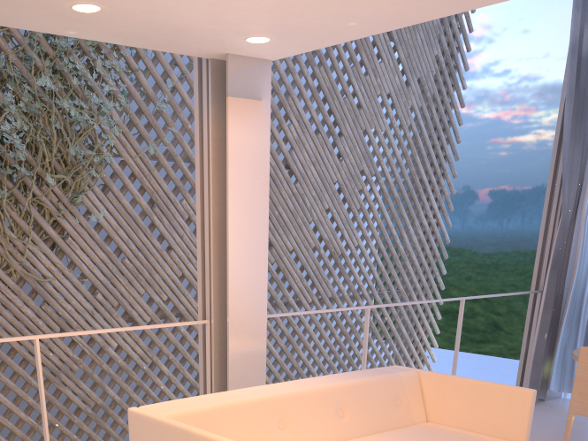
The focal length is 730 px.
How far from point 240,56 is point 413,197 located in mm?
3643

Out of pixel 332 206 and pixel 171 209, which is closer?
pixel 171 209

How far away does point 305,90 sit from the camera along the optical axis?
4.89 metres

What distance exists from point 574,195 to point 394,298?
235 centimetres

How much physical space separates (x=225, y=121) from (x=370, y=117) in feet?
10.2

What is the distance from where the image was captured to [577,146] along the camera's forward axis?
135 inches

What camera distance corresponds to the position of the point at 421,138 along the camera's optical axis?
19.5 feet

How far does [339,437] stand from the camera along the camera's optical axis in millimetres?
1988

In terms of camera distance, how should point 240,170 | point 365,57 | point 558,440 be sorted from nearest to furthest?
point 240,170 → point 558,440 → point 365,57

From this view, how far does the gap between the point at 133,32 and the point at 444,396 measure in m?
1.24

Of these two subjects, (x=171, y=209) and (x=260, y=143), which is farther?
(x=171, y=209)

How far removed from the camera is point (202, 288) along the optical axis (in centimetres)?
236

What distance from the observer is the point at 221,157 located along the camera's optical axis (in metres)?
2.34

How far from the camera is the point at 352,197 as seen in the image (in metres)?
5.26

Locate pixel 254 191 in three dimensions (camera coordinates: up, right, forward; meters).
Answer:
(0.08, -0.11, 2.32)

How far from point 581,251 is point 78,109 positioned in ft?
7.37

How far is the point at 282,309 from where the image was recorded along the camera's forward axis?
477 cm

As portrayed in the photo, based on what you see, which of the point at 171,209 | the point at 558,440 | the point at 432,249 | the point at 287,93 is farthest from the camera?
the point at 432,249

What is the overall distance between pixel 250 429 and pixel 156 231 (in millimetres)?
3902

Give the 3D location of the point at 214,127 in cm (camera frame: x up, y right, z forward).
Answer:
(24, -23, 233)

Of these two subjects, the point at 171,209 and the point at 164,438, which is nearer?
the point at 164,438

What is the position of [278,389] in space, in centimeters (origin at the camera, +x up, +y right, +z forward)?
(-41, -3, 196)

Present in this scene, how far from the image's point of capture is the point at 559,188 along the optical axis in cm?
358
